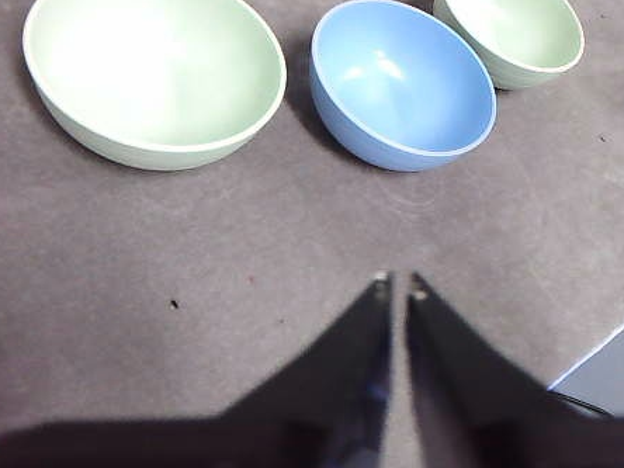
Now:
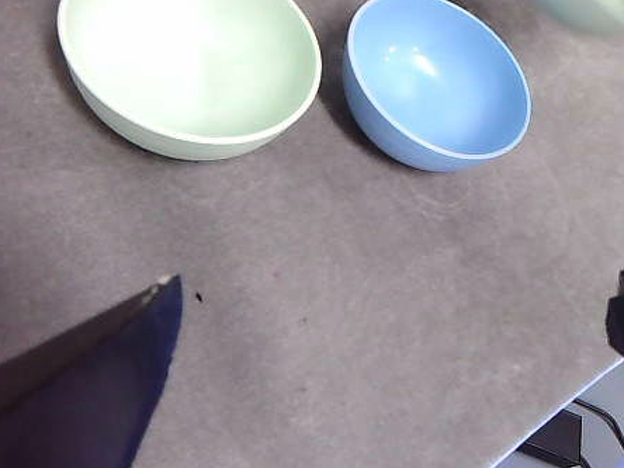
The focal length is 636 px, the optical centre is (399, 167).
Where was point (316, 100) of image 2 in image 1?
[284, 107]
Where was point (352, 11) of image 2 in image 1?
[316, 21]
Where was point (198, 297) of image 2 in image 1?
[174, 303]
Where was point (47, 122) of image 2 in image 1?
[18, 142]
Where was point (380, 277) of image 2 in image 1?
[355, 276]
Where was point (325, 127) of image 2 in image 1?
[296, 134]
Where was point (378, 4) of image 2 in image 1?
[341, 12]
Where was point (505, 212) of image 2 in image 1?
[478, 209]
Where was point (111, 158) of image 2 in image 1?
[83, 173]
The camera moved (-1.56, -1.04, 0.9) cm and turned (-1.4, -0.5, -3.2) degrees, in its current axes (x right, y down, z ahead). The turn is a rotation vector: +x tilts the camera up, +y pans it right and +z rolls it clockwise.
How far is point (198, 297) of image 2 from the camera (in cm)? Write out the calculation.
Same point in image 1: (174, 303)
Lens distortion: small
Without the rotation = (174, 303) rotated by (1.4, 0.5, 3.2) degrees = (175, 274)
Parallax in x = 175 - 198 = -23 px
Pixels from centre = 175 - 399 = -224 px
Depth = (focal length * move right - pixels from centre * move ahead) / parallax = (636 * (-1.56) - (-224) * 0.9) / (-23) = (-992.16 - (-201.6)) / (-23) = -790.56 / (-23) = 34.4 cm
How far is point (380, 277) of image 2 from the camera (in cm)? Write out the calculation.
Same point in image 1: (355, 276)
Lens distortion: small
Without the rotation = (355, 276) rotated by (1.4, 0.5, 3.2) degrees = (355, 258)
Parallax in x = 355 - 380 = -25 px
Pixels from centre = 355 - 399 = -44 px
Depth = (focal length * move right - pixels from centre * move ahead) / parallax = (636 * (-1.56) - (-44) * 0.9) / (-25) = (-992.16 - (-39.6)) / (-25) = -952.56 / (-25) = 38.1 cm
